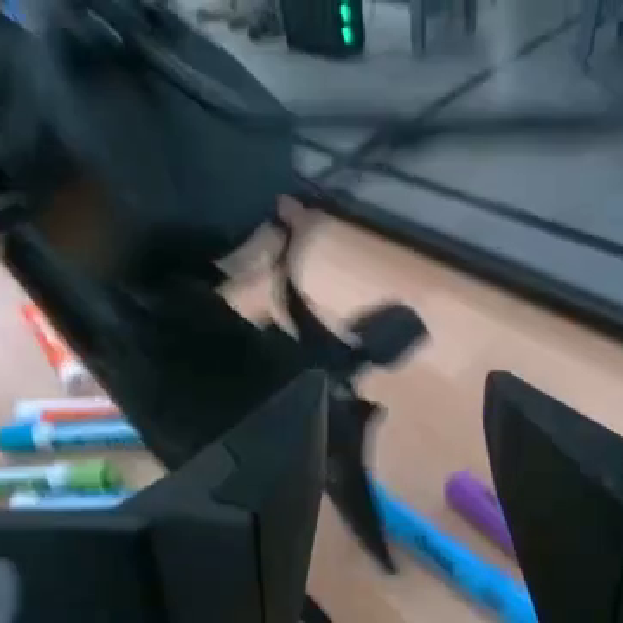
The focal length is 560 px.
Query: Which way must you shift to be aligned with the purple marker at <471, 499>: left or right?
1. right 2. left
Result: 1
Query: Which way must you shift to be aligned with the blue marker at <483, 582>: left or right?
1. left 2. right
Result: 2
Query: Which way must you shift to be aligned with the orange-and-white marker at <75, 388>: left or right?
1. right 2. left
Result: 2
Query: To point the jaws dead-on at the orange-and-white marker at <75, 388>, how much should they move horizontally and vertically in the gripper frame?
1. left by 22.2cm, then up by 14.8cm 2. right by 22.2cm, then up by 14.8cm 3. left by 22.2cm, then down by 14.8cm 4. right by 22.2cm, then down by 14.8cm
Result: 3
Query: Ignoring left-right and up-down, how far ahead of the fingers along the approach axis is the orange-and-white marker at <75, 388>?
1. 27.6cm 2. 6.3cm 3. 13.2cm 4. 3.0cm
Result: 1
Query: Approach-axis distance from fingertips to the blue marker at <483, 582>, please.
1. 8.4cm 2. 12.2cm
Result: 2
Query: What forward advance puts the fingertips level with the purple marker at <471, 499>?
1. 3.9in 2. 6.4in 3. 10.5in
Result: 2
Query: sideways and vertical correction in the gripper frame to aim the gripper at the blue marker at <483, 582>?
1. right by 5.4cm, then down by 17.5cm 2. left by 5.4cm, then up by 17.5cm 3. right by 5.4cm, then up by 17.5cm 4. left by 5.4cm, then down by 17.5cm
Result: 1
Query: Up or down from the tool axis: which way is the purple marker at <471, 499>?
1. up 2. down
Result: 2
